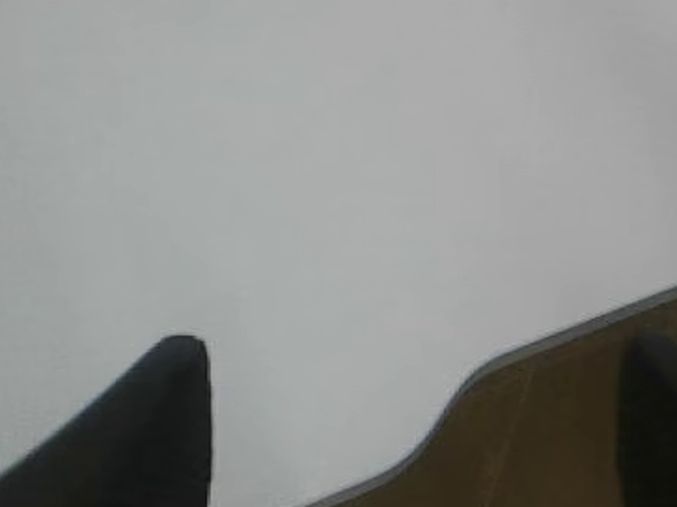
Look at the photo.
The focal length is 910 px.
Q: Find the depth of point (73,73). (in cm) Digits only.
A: 43.9
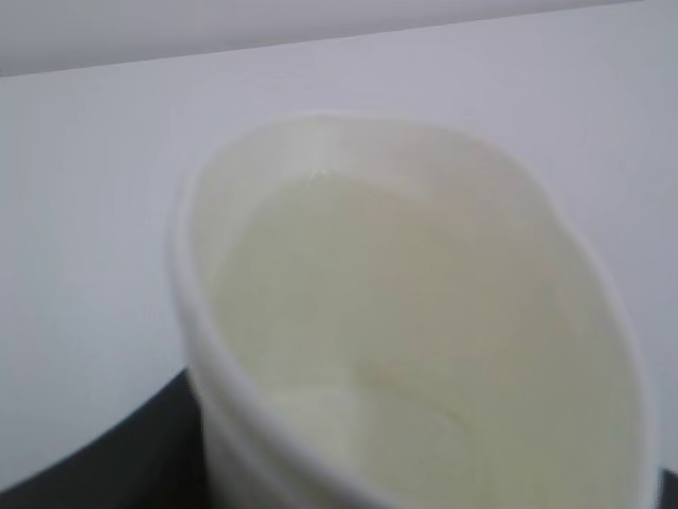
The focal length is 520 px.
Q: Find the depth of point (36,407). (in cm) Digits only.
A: 16.4
